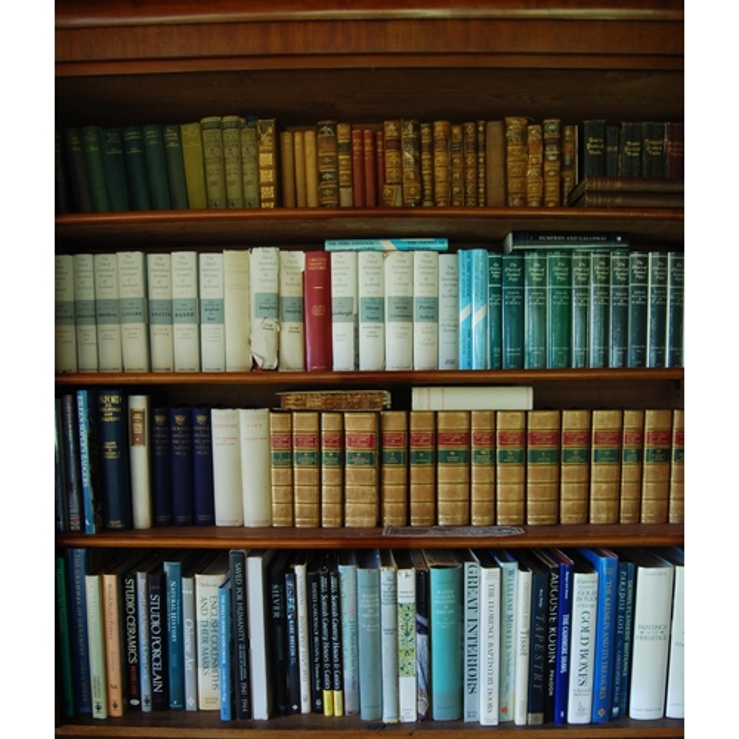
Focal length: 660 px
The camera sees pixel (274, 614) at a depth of 121.1 centimeters.
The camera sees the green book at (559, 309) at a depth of 120.0 centimeters.
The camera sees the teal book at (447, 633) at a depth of 119.7 centimeters.
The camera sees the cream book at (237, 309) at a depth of 121.4 centimeters.
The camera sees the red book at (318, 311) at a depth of 121.0 centimeters.
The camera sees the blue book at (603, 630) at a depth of 119.9 centimeters.
